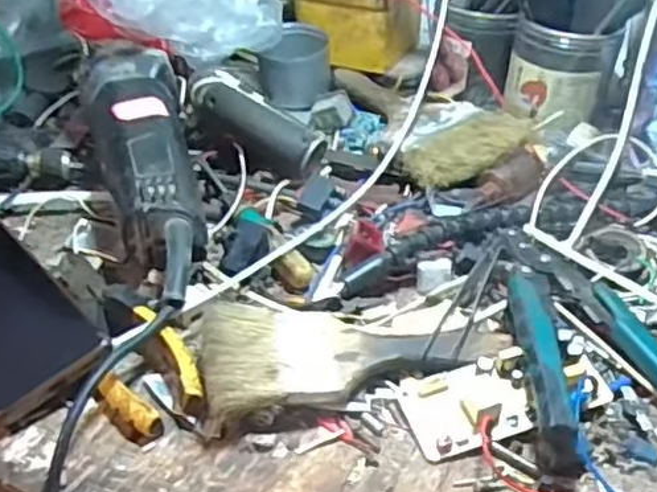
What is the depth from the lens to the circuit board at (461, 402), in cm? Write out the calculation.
Edge pixels: (405, 425), (526, 390)
Real size across the view ≈ 6.9 cm
Apparent size = sqrt((526 - 405)^2 + (425 - 390)^2) = 126 px
Focal length ≈ 760 px
Distance from the camera = focal length * real size / apparent size = 760 * 6.9 / 126 = 41.6 cm
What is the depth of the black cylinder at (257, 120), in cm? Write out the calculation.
Edge pixels: (189, 85), (318, 168)
Real size across the view ≈ 11.8 cm
Apparent size = sqrt((318 - 189)^2 + (168 - 85)^2) = 153 px
Distance from the camera = focal length * real size / apparent size = 760 * 11.8 / 153 = 58.6 cm
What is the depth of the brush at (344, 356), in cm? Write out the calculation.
Edge pixels: (204, 420), (510, 342)
Real size across the view ≈ 18.4 cm
Apparent size = sqrt((510 - 204)^2 + (420 - 342)^2) = 316 px
Distance from the camera = focal length * real size / apparent size = 760 * 18.4 / 316 = 44.3 cm
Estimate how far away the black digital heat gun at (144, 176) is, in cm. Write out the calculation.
Edge pixels: (120, 47), (176, 307)
Real size across the view ≈ 18.3 cm
Apparent size = sqrt((176 - 120)^2 + (307 - 47)^2) = 266 px
Distance from the camera = focal length * real size / apparent size = 760 * 18.3 / 266 = 52.3 cm
